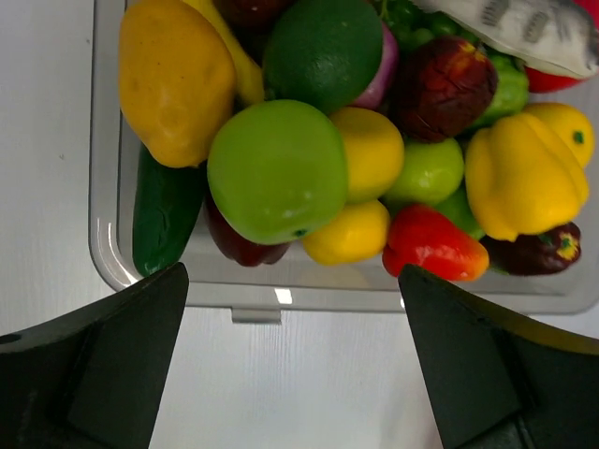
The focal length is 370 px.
Which half of a non-mirrored copy of this photo contains the red fruit at (423, 238), right or left?
Answer:
right
A shout from the camera bounces off each object. Which of the red fruit at (423, 238) or the green apple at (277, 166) sends its echo back slower?
Answer:
the red fruit
If a robot sorting these two by position mixed up its rule and ordered them left-to-right instead of right-to-left, which comes first, the red fruit at (423, 238) or the green apple?
Answer:
the green apple
If a level laser beam moves upward across the image from its bottom, which of the red fruit at (423, 238) or the green apple does it cross first?
Answer:
the red fruit
